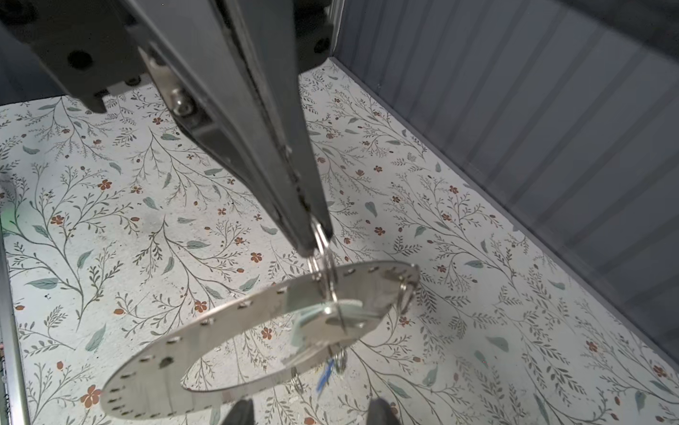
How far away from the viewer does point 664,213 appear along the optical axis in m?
0.48

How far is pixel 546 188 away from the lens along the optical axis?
0.59 m

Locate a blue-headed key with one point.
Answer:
(324,375)

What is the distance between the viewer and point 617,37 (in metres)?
0.47

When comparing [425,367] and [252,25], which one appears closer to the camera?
[252,25]

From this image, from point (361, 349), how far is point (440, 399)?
104mm

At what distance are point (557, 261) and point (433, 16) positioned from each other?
0.48 meters

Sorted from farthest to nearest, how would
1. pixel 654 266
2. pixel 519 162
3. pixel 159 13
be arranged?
pixel 519 162
pixel 654 266
pixel 159 13

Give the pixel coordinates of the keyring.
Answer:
(218, 336)

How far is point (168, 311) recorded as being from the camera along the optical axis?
36.6cm

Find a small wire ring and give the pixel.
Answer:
(324, 263)

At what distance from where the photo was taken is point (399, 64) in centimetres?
75.3

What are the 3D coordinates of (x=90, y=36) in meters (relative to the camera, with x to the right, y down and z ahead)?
(-0.072, -0.048, 0.090)

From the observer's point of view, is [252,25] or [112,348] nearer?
[252,25]

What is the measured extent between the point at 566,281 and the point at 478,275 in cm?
15.2

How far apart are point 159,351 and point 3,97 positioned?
767 millimetres

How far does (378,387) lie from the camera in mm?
370

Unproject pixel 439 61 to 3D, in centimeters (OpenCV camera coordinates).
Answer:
(19.4, -27.9, 67.9)

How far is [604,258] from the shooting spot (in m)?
0.55

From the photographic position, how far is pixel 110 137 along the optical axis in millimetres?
520
